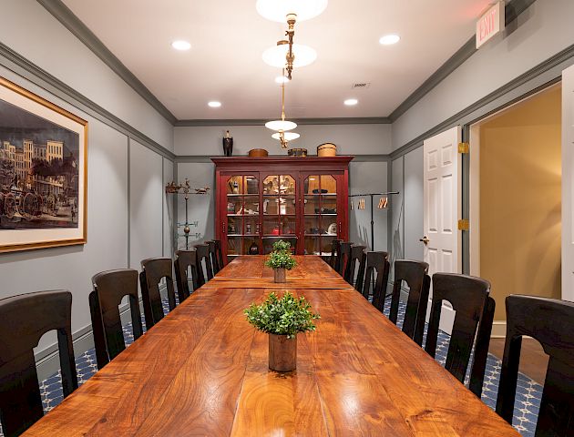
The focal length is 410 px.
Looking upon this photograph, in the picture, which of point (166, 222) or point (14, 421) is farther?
point (166, 222)

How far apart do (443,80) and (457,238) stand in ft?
5.68

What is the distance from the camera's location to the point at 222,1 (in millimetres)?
3070

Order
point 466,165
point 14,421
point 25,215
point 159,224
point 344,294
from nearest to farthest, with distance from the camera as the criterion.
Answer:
point 14,421
point 344,294
point 25,215
point 466,165
point 159,224

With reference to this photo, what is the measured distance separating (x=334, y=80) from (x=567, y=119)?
269 centimetres

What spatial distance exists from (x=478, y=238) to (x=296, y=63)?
245cm

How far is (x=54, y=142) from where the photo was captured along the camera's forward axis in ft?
10.1

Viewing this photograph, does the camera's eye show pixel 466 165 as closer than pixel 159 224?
Yes

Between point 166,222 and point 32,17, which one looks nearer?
point 32,17

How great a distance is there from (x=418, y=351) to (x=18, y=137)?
8.94ft

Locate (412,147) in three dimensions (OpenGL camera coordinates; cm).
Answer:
(168, 96, -554)

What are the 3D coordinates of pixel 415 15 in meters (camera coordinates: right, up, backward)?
(1.02, 1.62, -3.30)

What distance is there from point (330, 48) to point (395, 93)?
1668mm

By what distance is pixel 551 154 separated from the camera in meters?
4.15

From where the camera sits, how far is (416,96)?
5.22m

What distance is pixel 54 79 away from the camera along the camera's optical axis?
3.09m

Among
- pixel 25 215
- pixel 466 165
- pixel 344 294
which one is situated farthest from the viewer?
pixel 466 165

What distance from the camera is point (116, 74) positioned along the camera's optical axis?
167 inches

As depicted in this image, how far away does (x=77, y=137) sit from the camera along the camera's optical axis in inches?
135

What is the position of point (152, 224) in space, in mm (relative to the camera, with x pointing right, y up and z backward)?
(-1805, -80, -5562)

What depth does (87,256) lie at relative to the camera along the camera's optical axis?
368cm

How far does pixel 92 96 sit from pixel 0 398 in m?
3.33

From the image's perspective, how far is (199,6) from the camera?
10.3 feet
